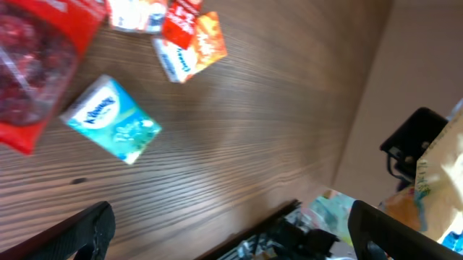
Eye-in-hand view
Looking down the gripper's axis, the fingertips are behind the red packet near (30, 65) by 3 inches.
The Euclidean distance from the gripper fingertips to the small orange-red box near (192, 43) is 8 inches.
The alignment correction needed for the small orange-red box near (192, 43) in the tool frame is 2 inches to the left and 2 inches up.
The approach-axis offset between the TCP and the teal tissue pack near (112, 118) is 5 inches.
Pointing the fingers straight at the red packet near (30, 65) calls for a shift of 5 inches to the left and 2 inches up.
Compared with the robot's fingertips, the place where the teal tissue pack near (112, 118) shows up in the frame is higher.
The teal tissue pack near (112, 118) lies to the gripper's left.
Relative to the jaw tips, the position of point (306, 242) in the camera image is lower.
